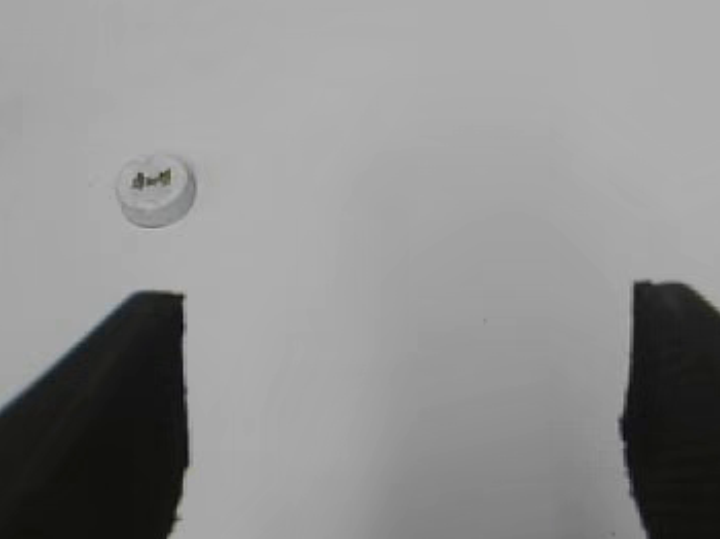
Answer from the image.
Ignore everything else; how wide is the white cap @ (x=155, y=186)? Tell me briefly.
Around 2.9 cm, I'd say.
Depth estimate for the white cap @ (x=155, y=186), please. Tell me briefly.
39.1 cm from the camera.
